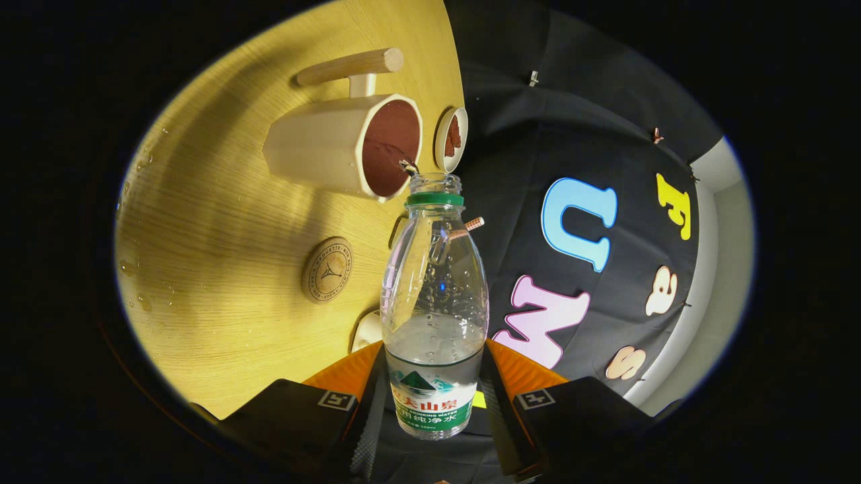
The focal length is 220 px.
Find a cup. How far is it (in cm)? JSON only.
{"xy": [339, 142], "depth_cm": 8.1}
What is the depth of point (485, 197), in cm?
68.8
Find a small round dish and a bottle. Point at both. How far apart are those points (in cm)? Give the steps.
Small round dish: pixel (453, 162), depth ≈ 58.9 cm
Bottle: pixel (434, 308), depth ≈ 9.8 cm
Offset in the image plane ≈ 32.7 cm
Depth offset = 58.9 - 9.8 = 49.1 cm
Straight-line distance = √(offset in the image plane² + depth offset²) = √(32.7² + 49.1²) = 59.0 cm
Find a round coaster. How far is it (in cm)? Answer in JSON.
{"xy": [327, 264], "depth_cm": 24.2}
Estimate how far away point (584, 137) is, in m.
0.626
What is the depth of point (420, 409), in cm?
9.9
